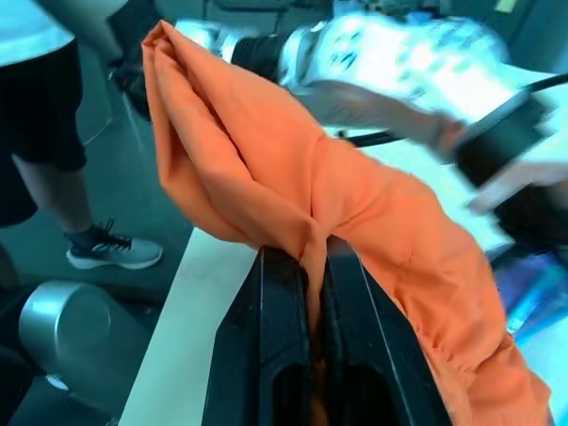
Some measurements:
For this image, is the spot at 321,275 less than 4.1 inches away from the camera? Yes.
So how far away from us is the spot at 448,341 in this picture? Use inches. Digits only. 4.0
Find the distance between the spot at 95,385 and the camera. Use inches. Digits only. 15.1
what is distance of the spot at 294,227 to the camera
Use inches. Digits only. 3.2
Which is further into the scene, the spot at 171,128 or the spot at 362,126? spot at 362,126
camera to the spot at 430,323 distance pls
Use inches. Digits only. 4.1
